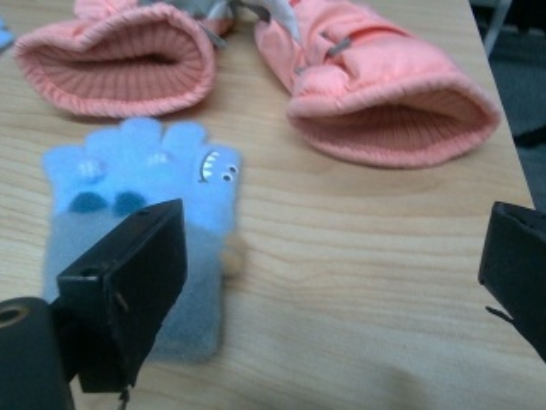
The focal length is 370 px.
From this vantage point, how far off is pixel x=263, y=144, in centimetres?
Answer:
19.6 centimetres
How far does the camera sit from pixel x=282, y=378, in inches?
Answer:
4.5 inches
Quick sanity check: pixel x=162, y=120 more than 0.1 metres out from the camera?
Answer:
yep
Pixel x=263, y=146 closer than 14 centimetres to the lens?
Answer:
nope
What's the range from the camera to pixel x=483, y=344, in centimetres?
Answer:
12.0 centimetres
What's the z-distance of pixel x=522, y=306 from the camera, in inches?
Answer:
3.0 inches
